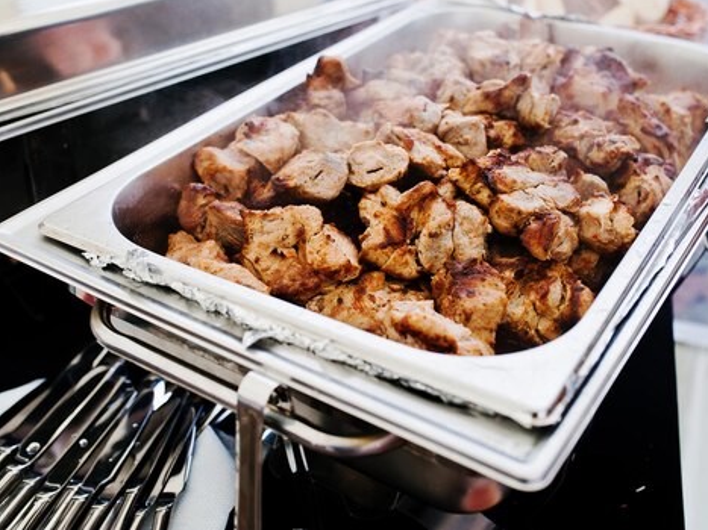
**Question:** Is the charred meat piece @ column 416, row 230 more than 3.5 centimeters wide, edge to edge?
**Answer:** Yep.

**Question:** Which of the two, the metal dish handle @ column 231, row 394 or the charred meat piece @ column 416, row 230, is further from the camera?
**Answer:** charred meat piece

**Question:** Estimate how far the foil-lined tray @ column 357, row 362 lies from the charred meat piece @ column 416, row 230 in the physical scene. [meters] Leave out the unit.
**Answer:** 0.148

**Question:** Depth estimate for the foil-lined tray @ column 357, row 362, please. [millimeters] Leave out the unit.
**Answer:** 527

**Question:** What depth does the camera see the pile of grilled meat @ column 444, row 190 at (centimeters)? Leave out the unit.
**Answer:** 68.8

